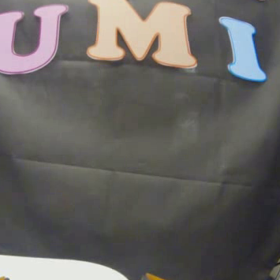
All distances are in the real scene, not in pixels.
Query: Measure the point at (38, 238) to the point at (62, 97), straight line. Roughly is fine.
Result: 52 cm.
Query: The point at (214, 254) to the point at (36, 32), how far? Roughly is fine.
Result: 104 cm.
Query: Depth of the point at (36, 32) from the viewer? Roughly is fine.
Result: 78 cm.
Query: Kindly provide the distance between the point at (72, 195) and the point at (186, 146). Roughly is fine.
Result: 38 cm.
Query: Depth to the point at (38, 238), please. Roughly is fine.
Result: 71 cm.
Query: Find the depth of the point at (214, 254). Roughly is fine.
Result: 76 cm.
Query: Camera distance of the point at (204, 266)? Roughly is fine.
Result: 75 cm.
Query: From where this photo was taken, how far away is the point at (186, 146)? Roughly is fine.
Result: 78 cm.
